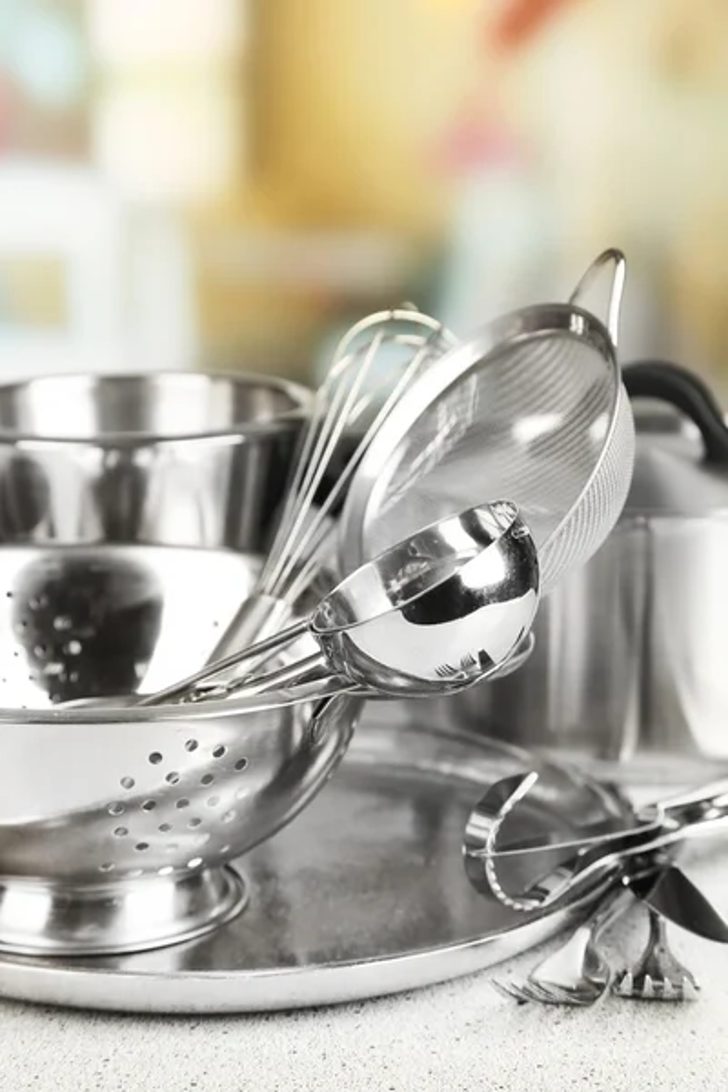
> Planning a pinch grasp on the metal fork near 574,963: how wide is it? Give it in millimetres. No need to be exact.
24
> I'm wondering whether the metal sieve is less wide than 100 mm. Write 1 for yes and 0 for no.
0
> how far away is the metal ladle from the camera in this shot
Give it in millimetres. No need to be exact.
871
